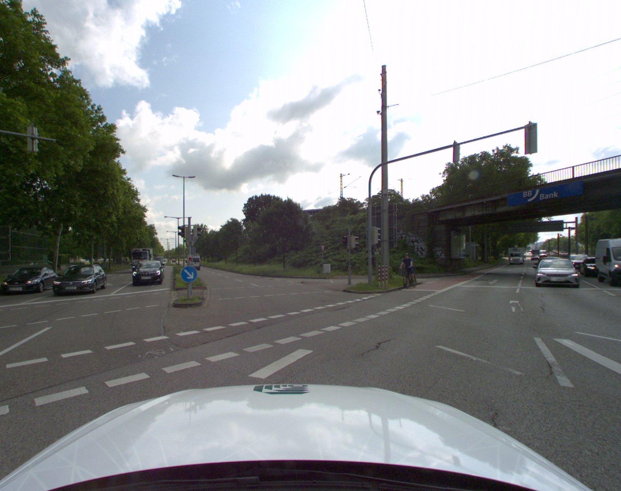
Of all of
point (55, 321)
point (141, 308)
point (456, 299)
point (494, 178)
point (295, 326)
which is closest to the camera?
point (295, 326)

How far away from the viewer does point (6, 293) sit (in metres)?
16.1

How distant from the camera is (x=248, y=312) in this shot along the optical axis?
9.71 meters

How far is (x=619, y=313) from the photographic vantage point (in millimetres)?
9826

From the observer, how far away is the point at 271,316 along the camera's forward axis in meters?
9.11

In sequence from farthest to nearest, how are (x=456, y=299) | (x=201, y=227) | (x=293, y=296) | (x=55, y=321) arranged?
(x=201, y=227), (x=293, y=296), (x=456, y=299), (x=55, y=321)

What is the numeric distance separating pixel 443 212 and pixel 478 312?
2823cm

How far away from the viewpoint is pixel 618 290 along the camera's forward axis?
15802 millimetres

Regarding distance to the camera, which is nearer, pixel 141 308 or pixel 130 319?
pixel 130 319

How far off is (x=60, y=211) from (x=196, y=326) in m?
32.6

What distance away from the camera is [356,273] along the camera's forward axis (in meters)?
33.1

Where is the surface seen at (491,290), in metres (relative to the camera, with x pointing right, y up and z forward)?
(8.28, -2.10, 16.41)

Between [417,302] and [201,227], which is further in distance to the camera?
[201,227]

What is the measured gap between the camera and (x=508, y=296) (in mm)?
13855

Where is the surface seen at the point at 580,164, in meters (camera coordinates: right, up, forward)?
(17.49, 5.18, 24.10)

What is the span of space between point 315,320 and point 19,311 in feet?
33.9

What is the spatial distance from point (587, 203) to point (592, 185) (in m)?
4.11

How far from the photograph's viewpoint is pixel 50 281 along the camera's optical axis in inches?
699

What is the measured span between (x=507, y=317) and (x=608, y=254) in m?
16.0

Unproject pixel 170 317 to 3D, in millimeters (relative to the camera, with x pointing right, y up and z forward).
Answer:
(-3926, -1981, 8793)

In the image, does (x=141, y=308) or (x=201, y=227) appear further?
(x=201, y=227)

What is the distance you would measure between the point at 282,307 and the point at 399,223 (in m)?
32.6

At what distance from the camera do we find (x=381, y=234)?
21.3 metres
